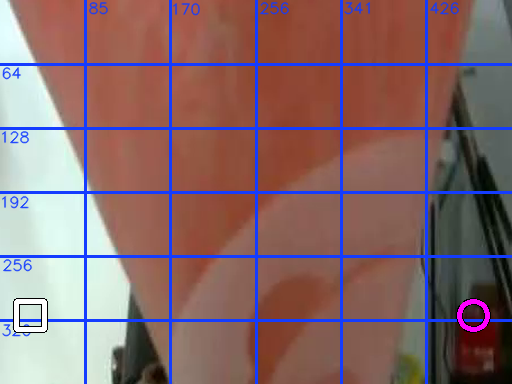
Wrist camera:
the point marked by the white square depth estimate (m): 0.721
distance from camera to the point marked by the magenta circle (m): 2.303
